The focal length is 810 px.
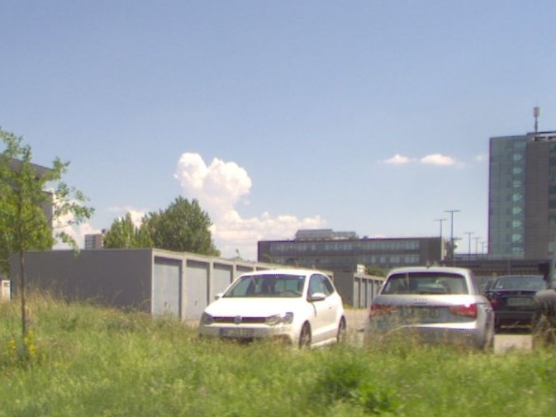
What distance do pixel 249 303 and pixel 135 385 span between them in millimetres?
3131

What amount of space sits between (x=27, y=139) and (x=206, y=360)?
474cm

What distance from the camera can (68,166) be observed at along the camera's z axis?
41.4 ft

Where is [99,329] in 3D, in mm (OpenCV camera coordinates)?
(-3133, 2016, 13920)

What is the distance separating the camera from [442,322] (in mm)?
11850

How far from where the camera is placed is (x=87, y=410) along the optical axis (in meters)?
8.24

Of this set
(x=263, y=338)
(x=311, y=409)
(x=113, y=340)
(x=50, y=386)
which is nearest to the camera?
(x=311, y=409)

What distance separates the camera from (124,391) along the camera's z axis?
361 inches

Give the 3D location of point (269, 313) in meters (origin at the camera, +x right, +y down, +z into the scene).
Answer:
(-0.14, 1.49, 12.08)

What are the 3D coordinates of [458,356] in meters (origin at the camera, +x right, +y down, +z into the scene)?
(2.10, 1.71, 10.06)

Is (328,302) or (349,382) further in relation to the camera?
(328,302)

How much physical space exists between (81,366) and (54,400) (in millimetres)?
1344

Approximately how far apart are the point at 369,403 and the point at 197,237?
7256 cm

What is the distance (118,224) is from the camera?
71.1 m

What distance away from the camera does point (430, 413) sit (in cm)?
767

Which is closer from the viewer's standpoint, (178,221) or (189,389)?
(189,389)

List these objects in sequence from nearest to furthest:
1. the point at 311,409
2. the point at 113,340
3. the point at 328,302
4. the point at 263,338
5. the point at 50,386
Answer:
the point at 311,409 → the point at 50,386 → the point at 263,338 → the point at 113,340 → the point at 328,302

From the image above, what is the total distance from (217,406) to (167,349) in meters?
4.05

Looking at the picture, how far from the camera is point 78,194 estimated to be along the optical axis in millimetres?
12280

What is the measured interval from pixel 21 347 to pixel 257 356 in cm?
364

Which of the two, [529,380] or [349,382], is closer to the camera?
[349,382]

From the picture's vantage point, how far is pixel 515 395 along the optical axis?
8.51 m

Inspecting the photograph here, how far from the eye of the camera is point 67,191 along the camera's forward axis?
39.3 feet
